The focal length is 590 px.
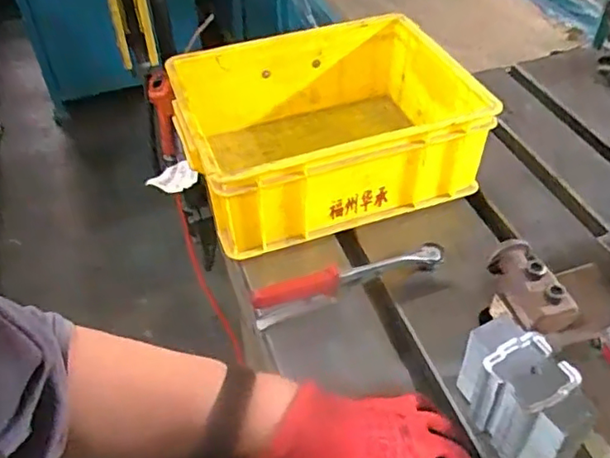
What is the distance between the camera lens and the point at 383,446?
421 mm

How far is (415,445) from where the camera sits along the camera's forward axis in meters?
0.430

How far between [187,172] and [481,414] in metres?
0.440

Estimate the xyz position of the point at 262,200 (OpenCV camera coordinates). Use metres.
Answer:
(-0.046, -0.031, 0.632)

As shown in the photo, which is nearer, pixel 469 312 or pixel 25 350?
pixel 25 350

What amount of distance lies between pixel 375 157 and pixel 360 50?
266mm

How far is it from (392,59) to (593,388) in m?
0.526

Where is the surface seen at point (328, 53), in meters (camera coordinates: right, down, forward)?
(0.033, -0.249, 0.842)

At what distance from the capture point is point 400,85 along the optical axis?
88.0 cm

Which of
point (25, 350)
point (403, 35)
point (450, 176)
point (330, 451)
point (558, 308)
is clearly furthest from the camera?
point (403, 35)

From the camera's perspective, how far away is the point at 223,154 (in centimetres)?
88.5

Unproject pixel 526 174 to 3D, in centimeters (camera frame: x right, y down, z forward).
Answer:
(29.7, -7.3, 80.1)

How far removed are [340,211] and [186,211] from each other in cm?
30.8

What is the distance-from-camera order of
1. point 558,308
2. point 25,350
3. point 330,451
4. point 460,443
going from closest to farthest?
point 25,350 < point 330,451 < point 460,443 < point 558,308

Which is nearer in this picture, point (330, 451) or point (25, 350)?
point (25, 350)

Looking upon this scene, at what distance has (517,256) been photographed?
58.8 centimetres

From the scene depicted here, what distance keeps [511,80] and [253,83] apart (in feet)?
1.279

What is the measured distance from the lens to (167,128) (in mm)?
953

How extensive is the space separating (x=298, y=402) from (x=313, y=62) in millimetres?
553

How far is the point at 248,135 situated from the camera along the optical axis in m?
0.869

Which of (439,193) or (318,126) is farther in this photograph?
(318,126)

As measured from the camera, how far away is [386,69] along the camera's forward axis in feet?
2.847

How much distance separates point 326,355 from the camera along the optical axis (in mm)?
581
